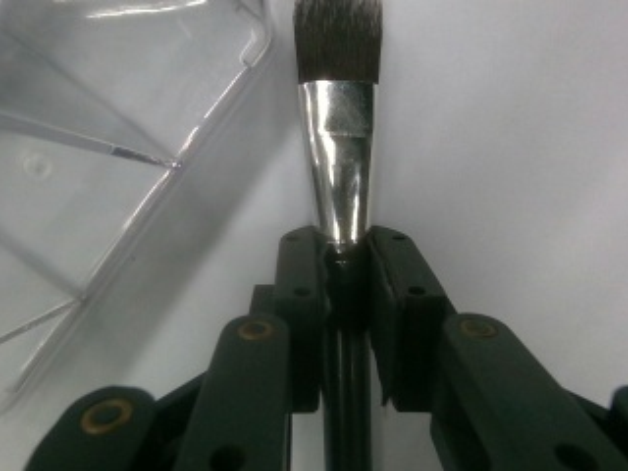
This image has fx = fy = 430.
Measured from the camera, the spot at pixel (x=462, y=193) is 10.8 cm away.
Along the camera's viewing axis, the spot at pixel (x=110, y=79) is 9.9 cm out.
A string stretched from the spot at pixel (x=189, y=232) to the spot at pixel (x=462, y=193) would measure 6.9 cm.
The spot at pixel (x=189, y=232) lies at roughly 10.5 cm from the camera.
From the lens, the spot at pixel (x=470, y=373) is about 5.9 cm away.
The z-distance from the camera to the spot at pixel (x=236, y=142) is 10.3 cm.
